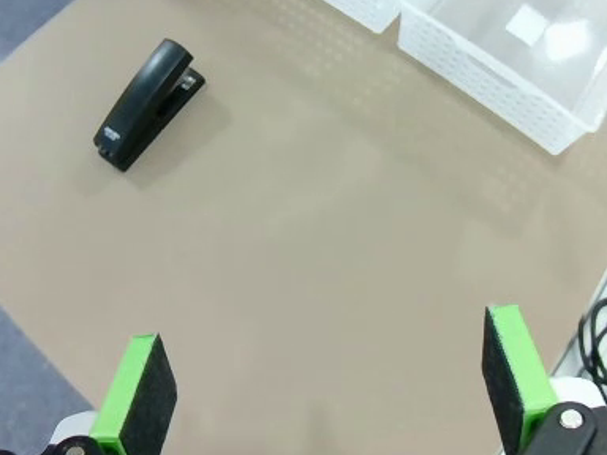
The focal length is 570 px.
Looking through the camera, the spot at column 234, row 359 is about 45 cm away.
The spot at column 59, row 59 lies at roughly 53 cm from the camera.
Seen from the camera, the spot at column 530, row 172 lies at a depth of 52 cm.
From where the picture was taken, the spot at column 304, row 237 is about 49 cm away.
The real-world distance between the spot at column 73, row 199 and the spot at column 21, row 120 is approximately 11 cm.
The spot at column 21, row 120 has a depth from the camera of 51 cm.
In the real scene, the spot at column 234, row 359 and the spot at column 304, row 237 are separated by 12 cm, point to point.
